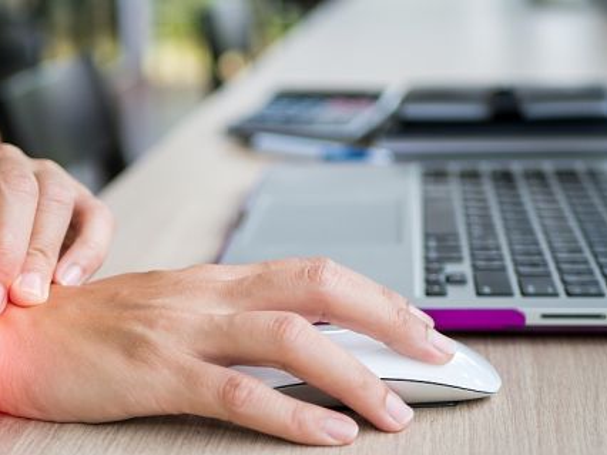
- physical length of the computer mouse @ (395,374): 0.106 metres.
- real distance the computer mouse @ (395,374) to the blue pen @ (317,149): 0.440 metres.
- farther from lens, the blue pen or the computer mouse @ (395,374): The blue pen.
